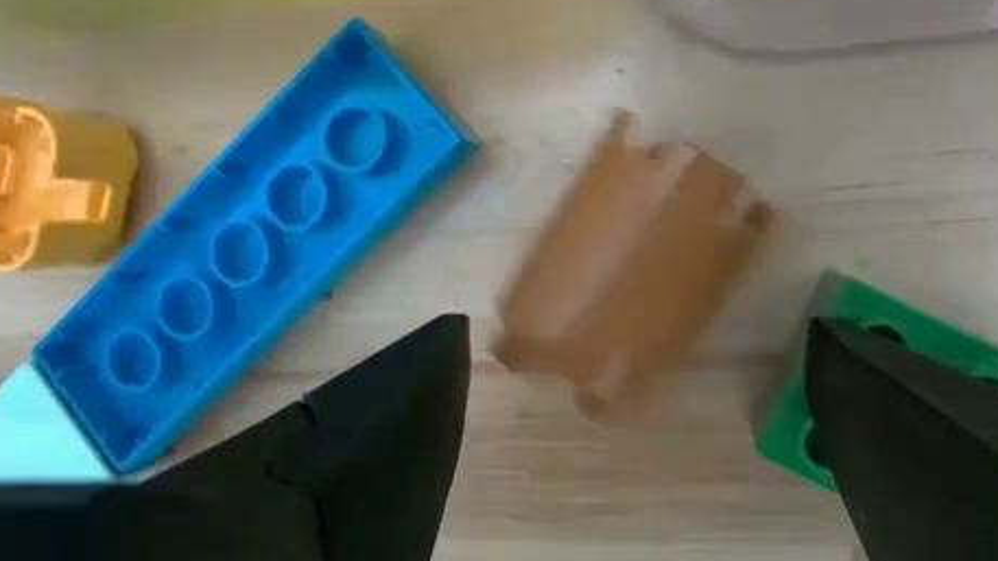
<question>Using pixel coordinates with the origin at the top-left corner, does the green block near x=942, y=339 have a smaller x value than the orange block near x=640, y=254?</question>
<answer>no</answer>
<question>If the robot grabbed the long blue block near x=250, y=254 when it meant to grab the green block near x=942, y=339, did it err to the right or left?</question>
<answer>left</answer>
<question>In a horizontally flipped, selfie-style version of this photo, is the long blue block near x=250, y=254 on the left or right?</question>
<answer>right</answer>
